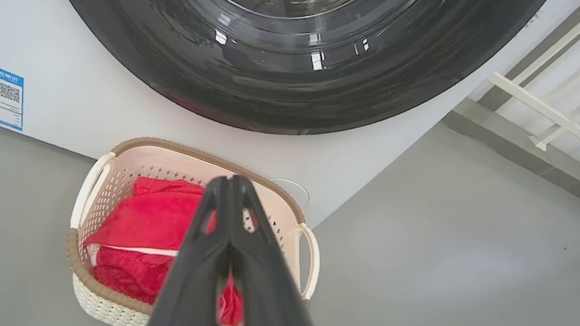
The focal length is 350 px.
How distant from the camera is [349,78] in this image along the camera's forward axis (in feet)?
1.354

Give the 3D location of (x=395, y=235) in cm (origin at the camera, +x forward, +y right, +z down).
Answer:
(87.8, 24.2, 16.6)

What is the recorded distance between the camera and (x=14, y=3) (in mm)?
350

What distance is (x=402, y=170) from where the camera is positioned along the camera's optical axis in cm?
109.9

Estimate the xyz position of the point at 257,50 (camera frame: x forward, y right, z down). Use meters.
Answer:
(0.405, -0.037, -0.133)

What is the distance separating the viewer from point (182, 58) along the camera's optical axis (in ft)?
1.244

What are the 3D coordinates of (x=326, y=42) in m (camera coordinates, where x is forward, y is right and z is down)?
(0.427, 0.045, -0.147)

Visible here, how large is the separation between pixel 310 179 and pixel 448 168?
84.7 cm

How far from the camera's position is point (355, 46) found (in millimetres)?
411

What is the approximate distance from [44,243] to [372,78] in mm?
476

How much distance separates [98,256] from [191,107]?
0.214 meters

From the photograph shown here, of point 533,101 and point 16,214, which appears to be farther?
point 533,101

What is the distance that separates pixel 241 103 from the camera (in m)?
0.425

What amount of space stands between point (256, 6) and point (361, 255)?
0.553 m

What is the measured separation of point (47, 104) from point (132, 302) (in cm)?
31.4

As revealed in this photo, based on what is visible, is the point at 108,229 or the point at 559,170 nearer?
the point at 108,229

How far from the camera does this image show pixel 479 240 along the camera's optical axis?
106.0 centimetres

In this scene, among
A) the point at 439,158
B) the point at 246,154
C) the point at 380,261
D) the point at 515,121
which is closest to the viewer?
the point at 246,154

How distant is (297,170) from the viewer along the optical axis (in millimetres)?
572

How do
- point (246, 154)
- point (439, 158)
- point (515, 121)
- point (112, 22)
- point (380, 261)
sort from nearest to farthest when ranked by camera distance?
point (112, 22) < point (246, 154) < point (380, 261) < point (439, 158) < point (515, 121)

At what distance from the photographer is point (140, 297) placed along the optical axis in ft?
1.386

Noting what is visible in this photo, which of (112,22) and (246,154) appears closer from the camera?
(112,22)
